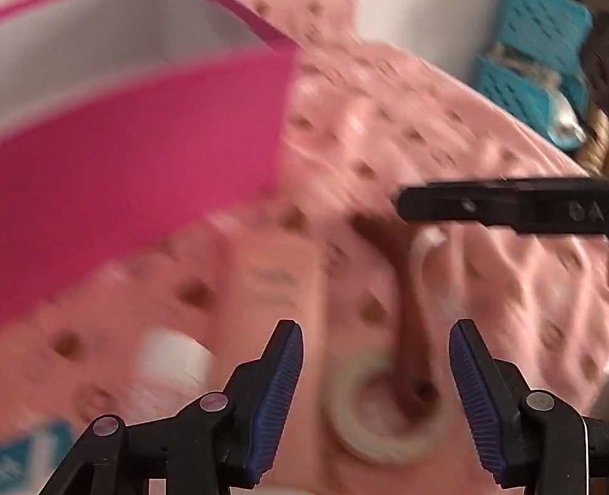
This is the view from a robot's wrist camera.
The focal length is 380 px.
<question>Depth reading at the point at (544, 304)?</question>
<answer>21.9 centimeters.</answer>
<question>Tell me how far it is between the point at (579, 311) and the point at (568, 66).</question>
<answer>66.9 centimeters.</answer>
<question>i need the depth for the point at (579, 311)</question>
<answer>21.7 centimeters.</answer>
<question>Which one is more in the foreground, the point at (159, 35) or the point at (165, 124)?</question>
<answer>The point at (165, 124).</answer>
<question>The point at (224, 252) farther than the point at (142, 144) by?</question>
<answer>6.4 centimeters.</answer>
<question>What is the distance between the camera and the point at (568, 66)?</question>
<answer>59.0 centimeters.</answer>
<question>Distance, the point at (544, 304) to the point at (142, 144)?</question>
<answer>25.8 centimeters.</answer>
